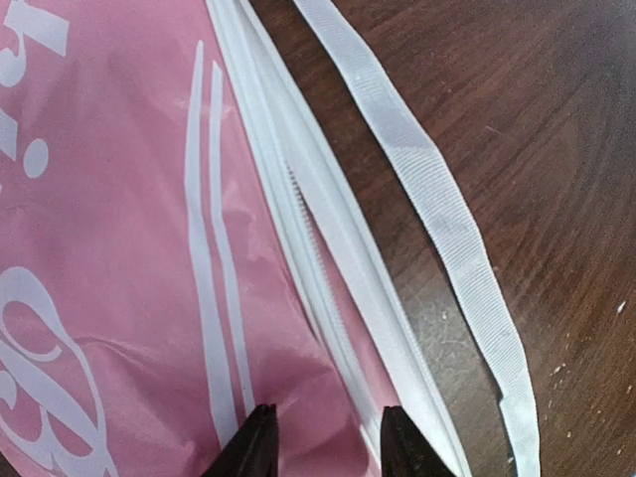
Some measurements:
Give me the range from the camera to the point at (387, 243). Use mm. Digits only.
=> 109
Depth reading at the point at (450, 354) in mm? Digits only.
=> 114
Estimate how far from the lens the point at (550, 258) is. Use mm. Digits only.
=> 123
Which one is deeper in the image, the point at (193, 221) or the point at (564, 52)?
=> point at (564, 52)
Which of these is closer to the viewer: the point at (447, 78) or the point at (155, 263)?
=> point at (155, 263)
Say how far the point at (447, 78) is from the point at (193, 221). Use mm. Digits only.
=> 108
